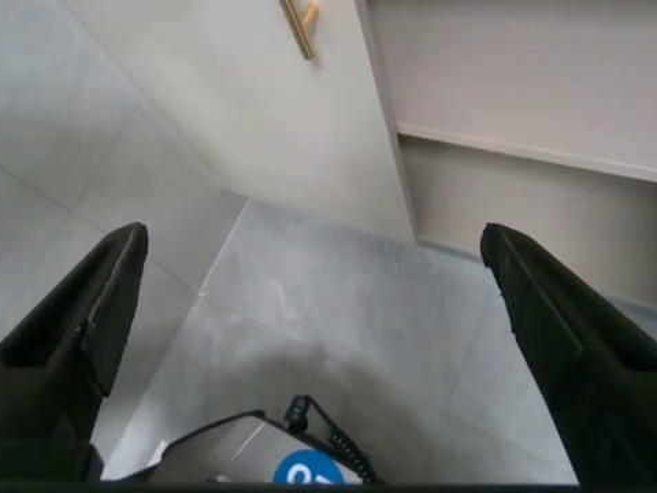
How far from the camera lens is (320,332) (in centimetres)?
91.5

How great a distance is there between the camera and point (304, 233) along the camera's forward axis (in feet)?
3.333

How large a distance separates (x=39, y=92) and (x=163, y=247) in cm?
37.9

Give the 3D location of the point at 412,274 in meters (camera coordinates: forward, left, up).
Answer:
(0.917, -0.166, -0.056)

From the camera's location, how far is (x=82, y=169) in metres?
0.628

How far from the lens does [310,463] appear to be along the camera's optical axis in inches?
24.62

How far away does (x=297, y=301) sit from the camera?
950mm

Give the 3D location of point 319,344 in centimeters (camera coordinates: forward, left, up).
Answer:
(90.6, 2.0, -19.8)

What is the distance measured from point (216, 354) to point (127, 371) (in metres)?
0.188

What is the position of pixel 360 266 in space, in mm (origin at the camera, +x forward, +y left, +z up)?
(950, -65, -42)

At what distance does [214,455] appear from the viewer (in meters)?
0.650

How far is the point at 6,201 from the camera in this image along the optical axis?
1.806 feet

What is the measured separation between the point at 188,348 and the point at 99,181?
0.461 m

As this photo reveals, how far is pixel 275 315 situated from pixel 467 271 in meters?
0.396

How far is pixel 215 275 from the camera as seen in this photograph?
1.032 m

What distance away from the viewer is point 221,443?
25.90 inches

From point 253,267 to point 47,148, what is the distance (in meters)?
0.526
